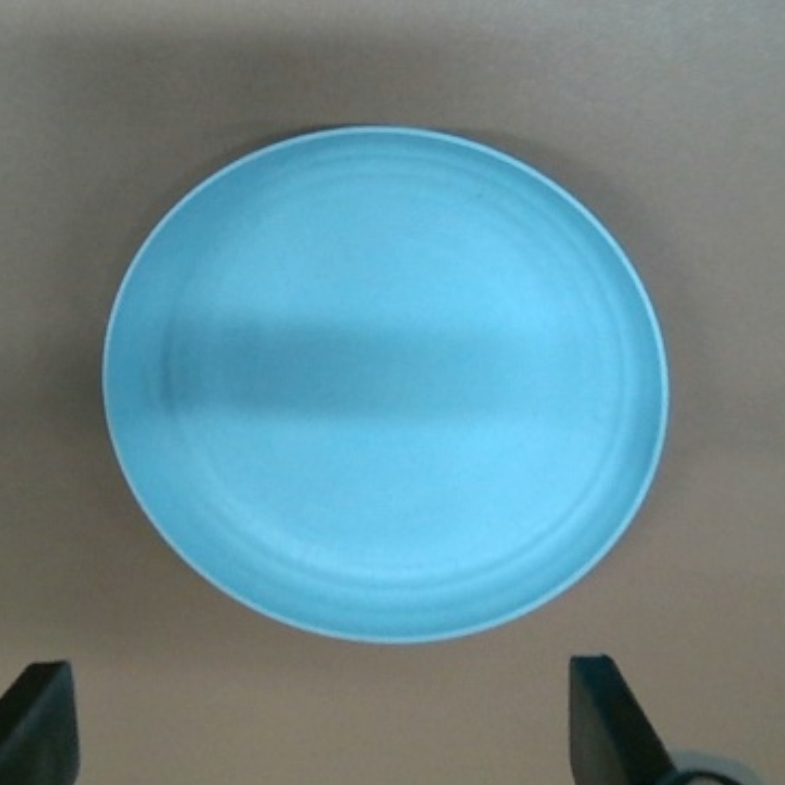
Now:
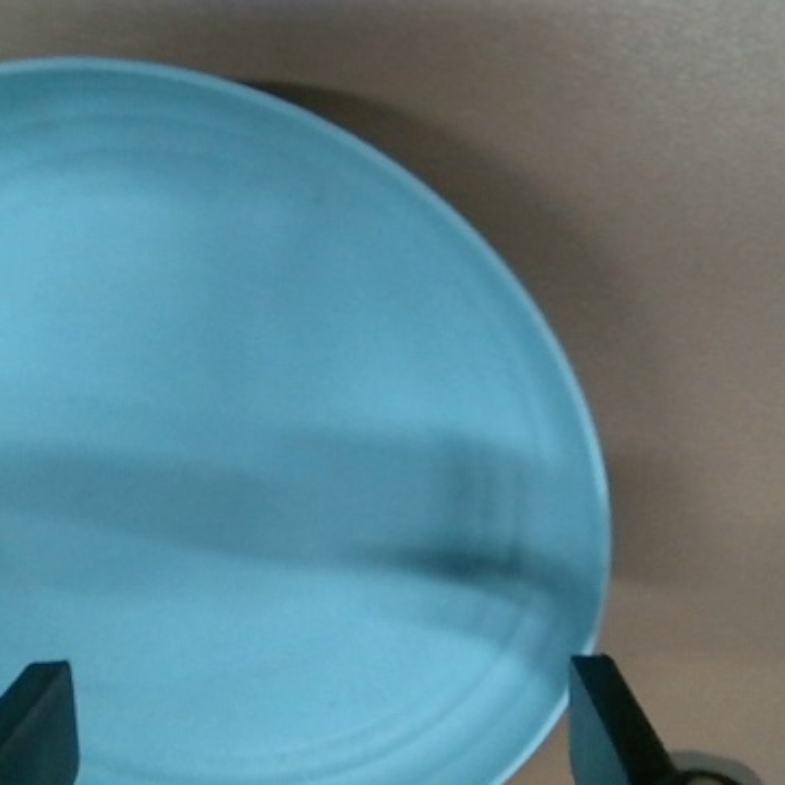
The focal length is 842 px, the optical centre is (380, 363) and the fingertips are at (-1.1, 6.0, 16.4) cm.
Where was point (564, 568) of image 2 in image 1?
[641, 406]
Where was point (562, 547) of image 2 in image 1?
[639, 393]
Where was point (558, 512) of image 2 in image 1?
[635, 380]
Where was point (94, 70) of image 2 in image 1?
[350, 133]
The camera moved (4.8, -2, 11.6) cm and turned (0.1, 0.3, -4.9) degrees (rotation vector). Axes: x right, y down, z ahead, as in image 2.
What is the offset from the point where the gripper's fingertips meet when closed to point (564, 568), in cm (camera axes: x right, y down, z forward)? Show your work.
In image 1: (641, 406)
Lens distortion: small
Corrected for the turn = (641, 406) rotated by (-0.1, -0.3, 4.9) degrees = (632, 429)
Parallax in y = 429 - 568 = -139 px
Pixels from centre = 429 - 363 = 66 px
Depth = (focal length × move down - pixels from centre × move ahead) / parallax = (842 × (-2) - 66 × 11.6) / (-139) = (-1684 - 765.6) / (-139) = -2449.6 / (-139) = 17.6 cm
Right of the camera = (x - centre x) × depth / focal length = (564 - 380) × 17.6 / 842 = 3.8 cm
Down from the camera = (y - centre y) × depth / focal length = (568 - 363) × 17.6 / 842 = 4.3 cm
From the fingertips = (right, down, depth) - fingertips = (3.8, 4.3, 17.6) - (-1.1, 6.0, 16.4) = (4.9, -1.7, 1.2) cm
Would the fingertips close on that exact spot? maybe
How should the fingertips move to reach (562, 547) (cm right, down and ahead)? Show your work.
In image 1: (639, 393)
Lens distortion: small
Corrected for the turn = (639, 393) rotated by (-0.1, -0.3, 4.9) degrees = (631, 416)
Parallax in y = 416 - 547 = -131 px
Pixels from centre = 416 - 363 = 53 px
Depth = (focal length × move down - pixels from centre × move ahead) / parallax = (842 × (-2) - 53 × 11.6) / (-131) = (-1684 - 614.8) / (-131) = -2298.8 / (-131) = 17.5 cm
Right of the camera = (x - centre x) × depth / focal length = (562 - 380) × 17.5 / 842 = 3.8 cm
Down from the camera = (y - centre y) × depth / focal length = (547 - 363) × 17.5 / 842 = 3.8 cm
From the fingertips = (right, down, depth) - fingertips = (3.8, 3.8, 17.5) - (-1.1, 6.0, 16.4) = (4.9, -2.2, 1.1) cm
Would the fingertips close on that exact spot? no
